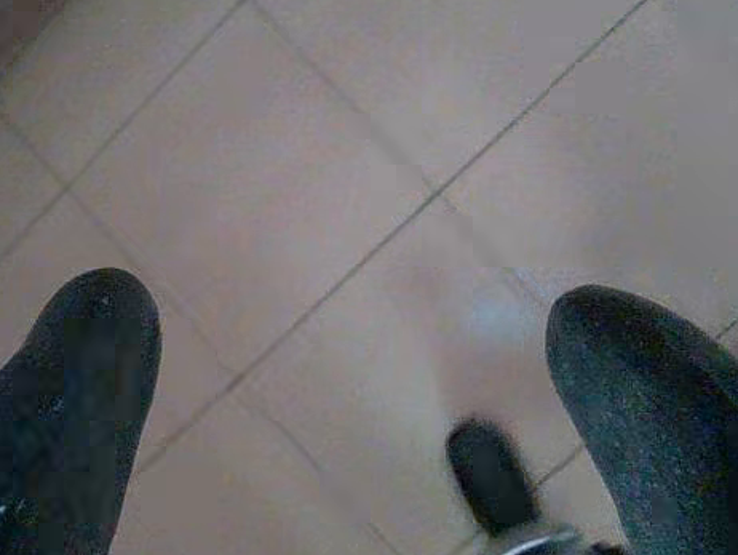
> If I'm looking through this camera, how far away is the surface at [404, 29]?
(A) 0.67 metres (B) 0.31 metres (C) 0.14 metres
A
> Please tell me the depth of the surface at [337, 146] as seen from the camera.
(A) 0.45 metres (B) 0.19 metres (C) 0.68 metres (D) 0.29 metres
C
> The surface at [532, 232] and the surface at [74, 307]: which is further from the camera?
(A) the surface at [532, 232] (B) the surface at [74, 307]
A
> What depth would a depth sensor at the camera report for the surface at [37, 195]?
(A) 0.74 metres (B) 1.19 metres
A
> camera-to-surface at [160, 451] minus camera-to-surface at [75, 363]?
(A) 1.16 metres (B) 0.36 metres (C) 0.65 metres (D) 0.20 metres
C
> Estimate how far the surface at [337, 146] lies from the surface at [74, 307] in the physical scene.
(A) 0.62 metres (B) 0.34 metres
A
